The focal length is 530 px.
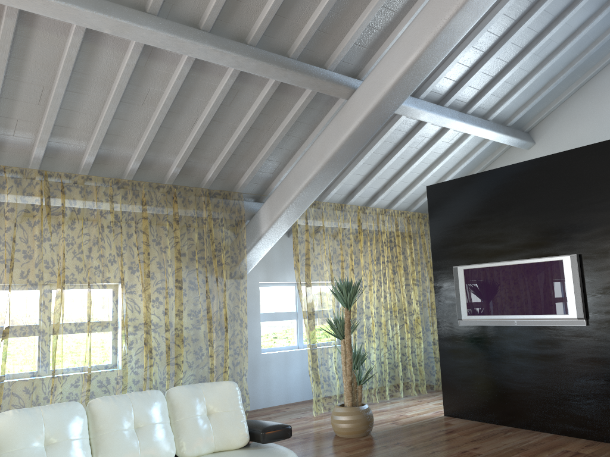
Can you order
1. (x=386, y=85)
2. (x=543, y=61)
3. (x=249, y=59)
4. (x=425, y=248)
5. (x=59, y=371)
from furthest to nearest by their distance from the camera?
(x=425, y=248)
(x=59, y=371)
(x=543, y=61)
(x=386, y=85)
(x=249, y=59)

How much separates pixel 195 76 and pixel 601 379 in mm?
4385

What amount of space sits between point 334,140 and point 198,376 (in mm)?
7019

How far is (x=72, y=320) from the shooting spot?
9.77 meters

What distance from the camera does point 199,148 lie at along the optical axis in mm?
5328

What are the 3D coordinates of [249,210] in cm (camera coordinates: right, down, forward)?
(-65, -21, 619)

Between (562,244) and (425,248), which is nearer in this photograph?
(562,244)

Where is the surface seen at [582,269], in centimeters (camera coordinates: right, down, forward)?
(250, 37, 476)

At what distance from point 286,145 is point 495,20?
2.39 metres

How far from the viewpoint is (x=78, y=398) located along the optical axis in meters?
9.38

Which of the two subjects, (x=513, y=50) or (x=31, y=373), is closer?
(x=513, y=50)

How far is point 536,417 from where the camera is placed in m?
5.02

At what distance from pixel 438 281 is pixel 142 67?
3827 millimetres

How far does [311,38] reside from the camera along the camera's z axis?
460 centimetres

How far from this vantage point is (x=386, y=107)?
4.79m

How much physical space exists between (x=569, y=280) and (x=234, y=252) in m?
7.76

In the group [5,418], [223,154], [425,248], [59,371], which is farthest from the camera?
[425,248]

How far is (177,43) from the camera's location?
153 inches

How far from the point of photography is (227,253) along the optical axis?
36.8ft

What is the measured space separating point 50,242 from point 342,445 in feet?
24.5

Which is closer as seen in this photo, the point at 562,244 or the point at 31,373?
the point at 562,244

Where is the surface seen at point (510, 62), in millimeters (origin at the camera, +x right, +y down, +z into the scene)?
(2243, -1808, 5757)

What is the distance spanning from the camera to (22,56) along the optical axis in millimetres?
3871
